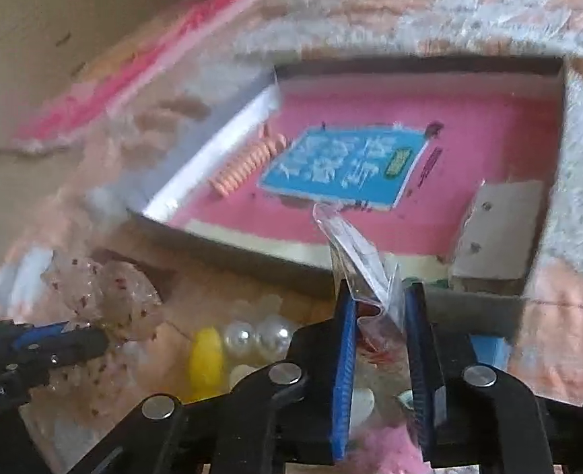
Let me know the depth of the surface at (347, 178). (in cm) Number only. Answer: 29.1
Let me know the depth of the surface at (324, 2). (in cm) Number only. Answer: 64.1
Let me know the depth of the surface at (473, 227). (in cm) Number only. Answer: 20.6
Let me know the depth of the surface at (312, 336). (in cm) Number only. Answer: 9.5
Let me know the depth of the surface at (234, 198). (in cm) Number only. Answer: 33.2
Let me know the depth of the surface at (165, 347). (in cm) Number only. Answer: 26.3
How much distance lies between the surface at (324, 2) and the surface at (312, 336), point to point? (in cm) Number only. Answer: 69.7
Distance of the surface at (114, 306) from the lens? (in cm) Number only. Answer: 22.0
